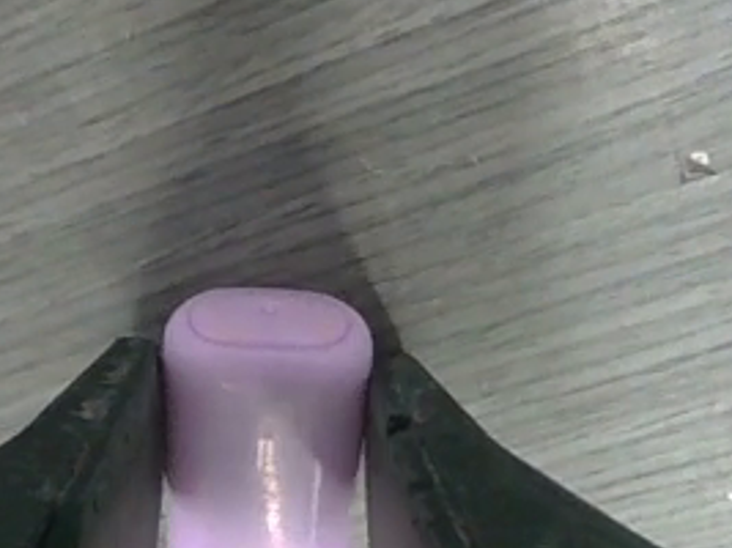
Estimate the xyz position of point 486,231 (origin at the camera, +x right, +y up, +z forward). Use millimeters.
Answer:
(14, 5, 140)

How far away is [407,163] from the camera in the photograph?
0.442ft

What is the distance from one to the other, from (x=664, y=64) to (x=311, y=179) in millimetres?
41

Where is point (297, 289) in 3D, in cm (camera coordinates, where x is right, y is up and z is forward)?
(-0.9, -0.2, 14.5)

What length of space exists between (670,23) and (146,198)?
61mm

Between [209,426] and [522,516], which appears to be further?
[209,426]

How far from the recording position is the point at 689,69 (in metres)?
0.127

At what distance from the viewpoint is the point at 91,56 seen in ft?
0.418

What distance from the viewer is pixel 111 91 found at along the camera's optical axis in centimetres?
13.0

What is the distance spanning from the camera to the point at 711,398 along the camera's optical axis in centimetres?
15.3

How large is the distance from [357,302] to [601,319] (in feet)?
0.097

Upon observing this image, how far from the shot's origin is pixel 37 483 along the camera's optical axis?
0.306ft

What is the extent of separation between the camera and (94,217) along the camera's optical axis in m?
0.140

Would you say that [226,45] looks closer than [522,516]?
No

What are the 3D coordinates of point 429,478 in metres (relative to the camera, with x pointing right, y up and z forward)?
(0.005, -0.016, 0.097)

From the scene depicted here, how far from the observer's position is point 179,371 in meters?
0.132

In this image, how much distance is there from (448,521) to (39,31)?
0.235ft

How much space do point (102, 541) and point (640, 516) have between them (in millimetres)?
96

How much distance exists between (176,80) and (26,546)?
0.207 ft

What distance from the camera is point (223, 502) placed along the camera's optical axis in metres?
0.141
